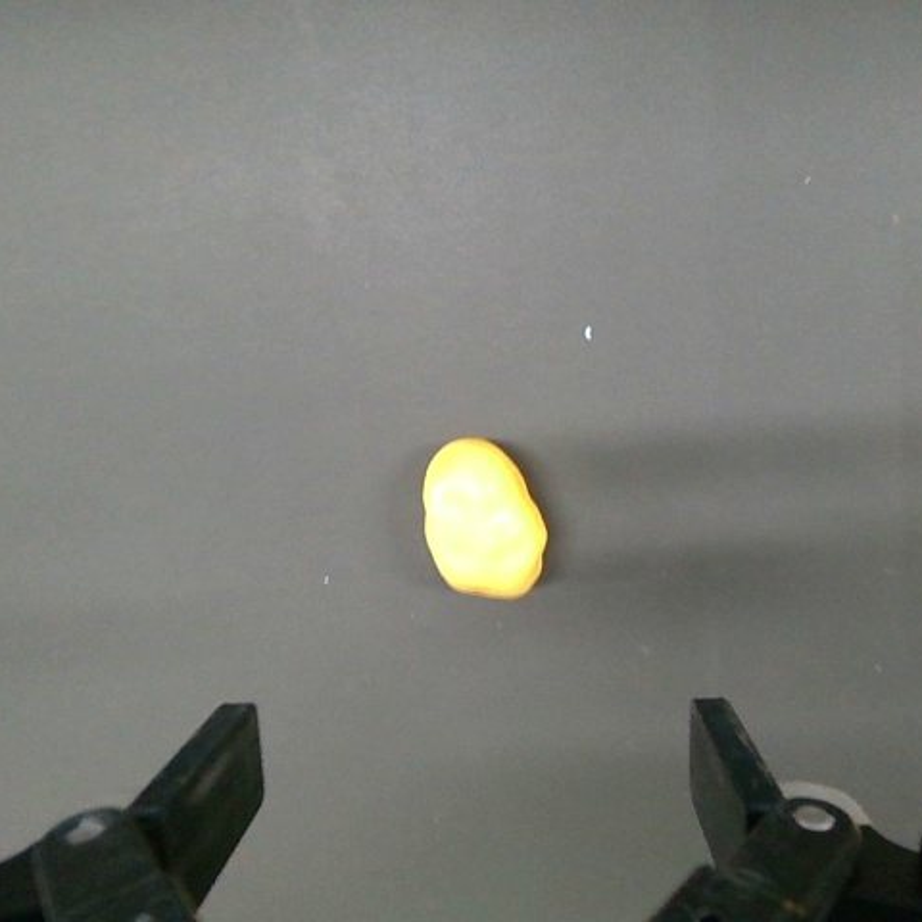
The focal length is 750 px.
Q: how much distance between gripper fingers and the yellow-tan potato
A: 24.4 centimetres.
